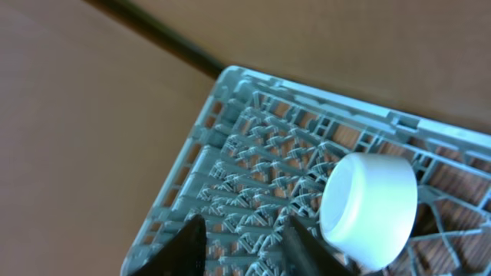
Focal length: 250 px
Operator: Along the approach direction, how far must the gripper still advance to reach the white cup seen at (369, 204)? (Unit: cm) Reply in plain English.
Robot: The approach-axis offset between the TCP and the white cup seen at (369, 204) is 11.6 cm.
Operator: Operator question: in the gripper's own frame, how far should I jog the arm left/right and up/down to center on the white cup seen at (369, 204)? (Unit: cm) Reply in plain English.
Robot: To center the white cup seen at (369, 204) on the tool axis, the gripper moves 11.9 cm to the right and 8.4 cm down.
